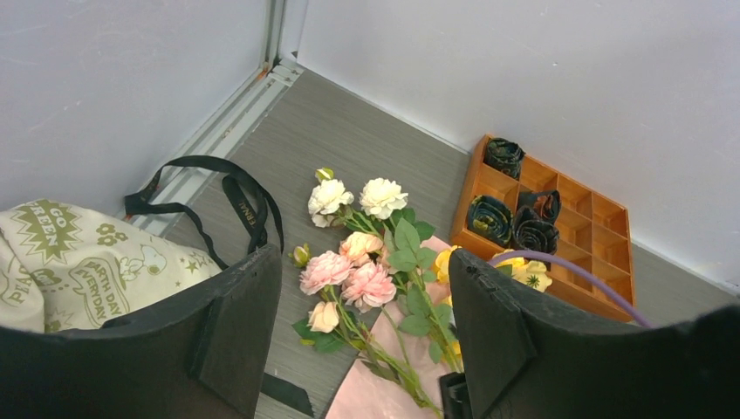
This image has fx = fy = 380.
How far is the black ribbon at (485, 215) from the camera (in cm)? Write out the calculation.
Actual size ~ 8.0 cm
Edge pixels: (470, 207), (511, 229)
Size in the image = sqrt((511 - 470)**2 + (229 - 207)**2) = 47 px
Depth = focal length * actual size / size in the image = 380 * 8.0 / 47 = 64.7 cm
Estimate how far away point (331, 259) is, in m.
0.491
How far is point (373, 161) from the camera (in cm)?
69.9
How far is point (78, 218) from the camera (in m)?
0.372
